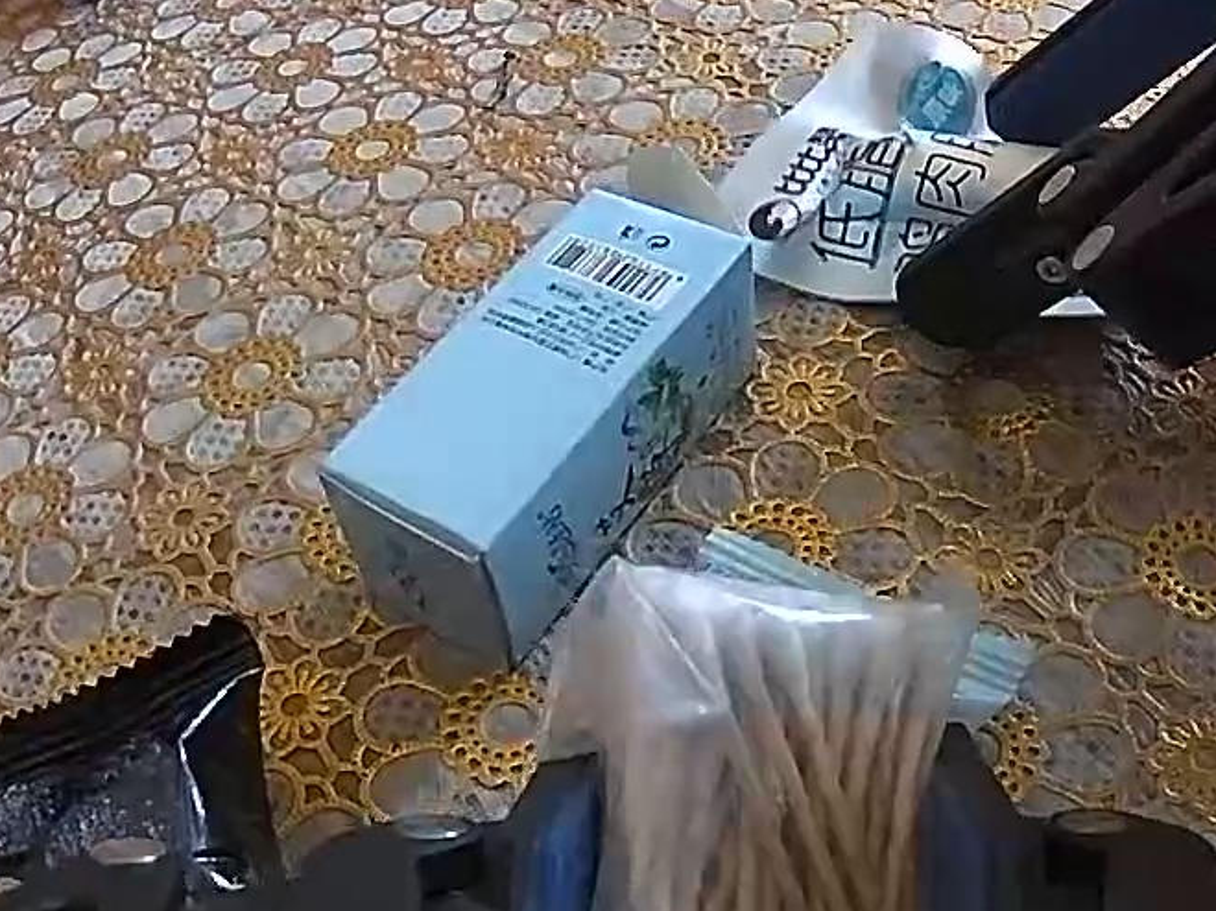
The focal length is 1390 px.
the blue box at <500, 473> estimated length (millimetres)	78
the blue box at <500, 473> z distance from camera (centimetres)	18
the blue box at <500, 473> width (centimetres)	4
